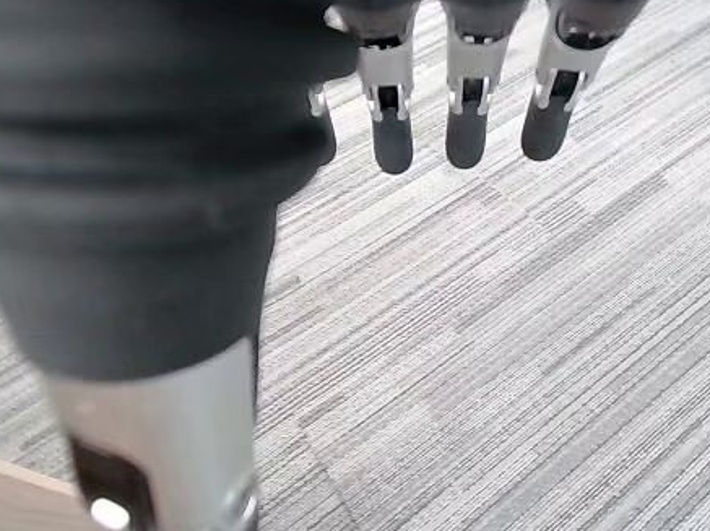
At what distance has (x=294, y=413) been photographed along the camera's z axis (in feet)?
1.888

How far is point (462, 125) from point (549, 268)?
49.6cm

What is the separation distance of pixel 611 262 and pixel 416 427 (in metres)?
0.315

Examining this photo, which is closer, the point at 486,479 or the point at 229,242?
the point at 229,242

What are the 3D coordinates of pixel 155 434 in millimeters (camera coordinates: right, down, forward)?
(-29, 24, 73)

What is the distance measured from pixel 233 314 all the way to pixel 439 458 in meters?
0.495

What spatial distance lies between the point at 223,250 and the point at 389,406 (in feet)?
1.707

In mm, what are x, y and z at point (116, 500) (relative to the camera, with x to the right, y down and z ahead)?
(-36, 36, 77)

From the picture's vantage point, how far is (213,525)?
83 millimetres

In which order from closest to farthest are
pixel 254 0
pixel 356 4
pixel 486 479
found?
pixel 254 0 → pixel 356 4 → pixel 486 479

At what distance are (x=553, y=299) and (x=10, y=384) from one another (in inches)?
26.75

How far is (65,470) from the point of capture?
57.5 centimetres

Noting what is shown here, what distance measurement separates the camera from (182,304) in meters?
0.067

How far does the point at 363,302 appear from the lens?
648 mm

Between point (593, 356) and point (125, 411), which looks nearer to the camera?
point (125, 411)

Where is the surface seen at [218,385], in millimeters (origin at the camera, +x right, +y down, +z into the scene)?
(-20, 18, 75)

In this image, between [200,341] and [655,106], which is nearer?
[200,341]

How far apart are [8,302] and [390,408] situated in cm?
52.2

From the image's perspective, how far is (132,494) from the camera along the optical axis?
3.01 inches

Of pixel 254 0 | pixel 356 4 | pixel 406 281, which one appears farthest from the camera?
pixel 406 281

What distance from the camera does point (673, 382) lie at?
1.722ft

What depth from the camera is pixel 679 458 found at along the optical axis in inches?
18.89

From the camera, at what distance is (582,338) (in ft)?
1.868
